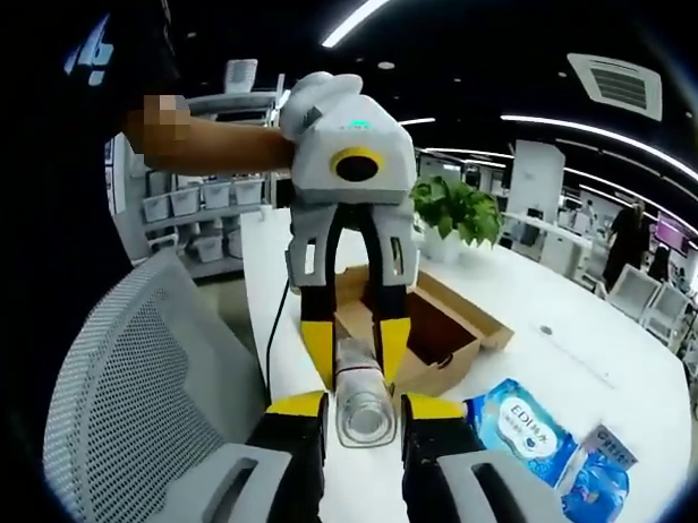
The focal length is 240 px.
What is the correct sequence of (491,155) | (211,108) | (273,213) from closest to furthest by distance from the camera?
(273,213) < (211,108) < (491,155)

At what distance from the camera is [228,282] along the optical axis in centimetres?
217.5

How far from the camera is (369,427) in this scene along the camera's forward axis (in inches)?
3.25

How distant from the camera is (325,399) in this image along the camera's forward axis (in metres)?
0.10

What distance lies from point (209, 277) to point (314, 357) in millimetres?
2578

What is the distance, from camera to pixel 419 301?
0.39 m

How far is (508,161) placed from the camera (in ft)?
15.32

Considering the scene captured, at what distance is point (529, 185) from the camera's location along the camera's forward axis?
4127 millimetres

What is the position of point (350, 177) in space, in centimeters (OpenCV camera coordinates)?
(0.1, -4.8, 13.0)

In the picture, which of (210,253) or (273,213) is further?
(210,253)

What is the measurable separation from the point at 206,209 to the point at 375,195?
2377mm

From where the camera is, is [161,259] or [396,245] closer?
[396,245]

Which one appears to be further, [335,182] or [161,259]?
[161,259]

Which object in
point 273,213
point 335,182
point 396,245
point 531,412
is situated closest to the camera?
point 335,182

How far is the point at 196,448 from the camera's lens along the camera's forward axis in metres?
0.12

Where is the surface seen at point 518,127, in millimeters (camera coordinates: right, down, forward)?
(3854, -3285, 3922)

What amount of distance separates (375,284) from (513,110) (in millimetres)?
4879

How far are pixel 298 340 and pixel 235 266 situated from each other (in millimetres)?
2107

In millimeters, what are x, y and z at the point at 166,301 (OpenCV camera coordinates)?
(-192, 37, 194)

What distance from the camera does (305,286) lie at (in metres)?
0.15

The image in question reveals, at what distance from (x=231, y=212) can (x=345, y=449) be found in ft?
7.29

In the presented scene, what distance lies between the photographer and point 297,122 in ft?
0.40

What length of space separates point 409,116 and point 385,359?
19.714ft
